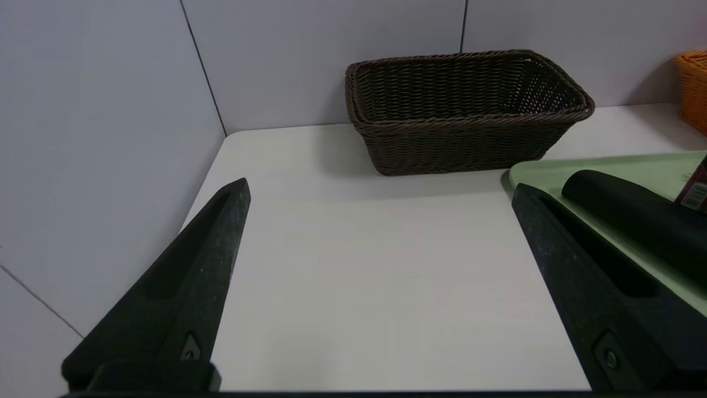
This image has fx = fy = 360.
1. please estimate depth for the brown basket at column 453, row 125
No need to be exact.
I'd estimate 41 centimetres.
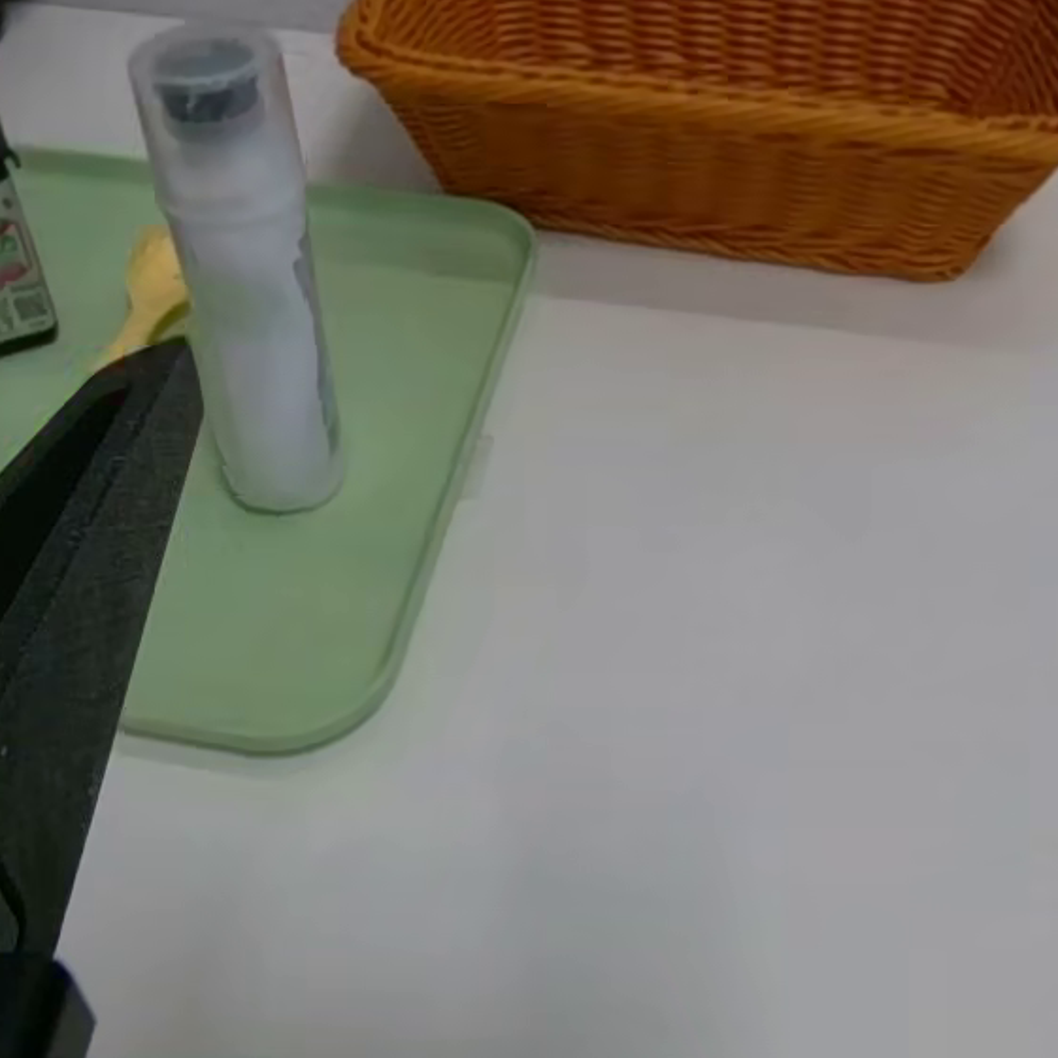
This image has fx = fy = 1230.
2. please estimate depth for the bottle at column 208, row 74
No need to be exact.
I'd estimate 30 centimetres.
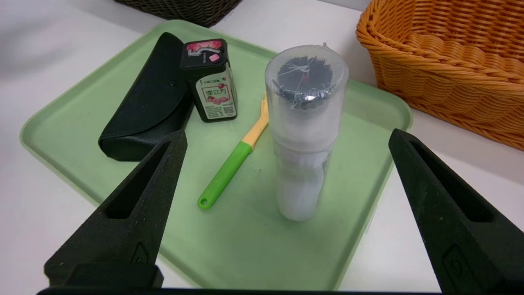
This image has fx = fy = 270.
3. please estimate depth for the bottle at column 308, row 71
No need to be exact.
I'd estimate 12 centimetres.
